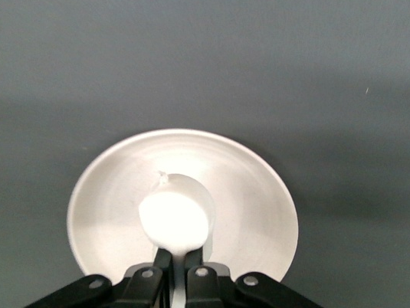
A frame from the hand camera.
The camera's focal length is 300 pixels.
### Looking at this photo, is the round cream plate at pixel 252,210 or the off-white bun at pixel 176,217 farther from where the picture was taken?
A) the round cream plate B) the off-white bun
A) the round cream plate

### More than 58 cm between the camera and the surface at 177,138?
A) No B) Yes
A) No

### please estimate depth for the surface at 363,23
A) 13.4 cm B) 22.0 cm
B) 22.0 cm

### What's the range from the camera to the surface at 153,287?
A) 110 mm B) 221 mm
A) 110 mm

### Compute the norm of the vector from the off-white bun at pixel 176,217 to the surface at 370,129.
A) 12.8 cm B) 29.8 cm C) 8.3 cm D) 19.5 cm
D) 19.5 cm

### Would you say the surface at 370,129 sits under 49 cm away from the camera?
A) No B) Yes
B) Yes

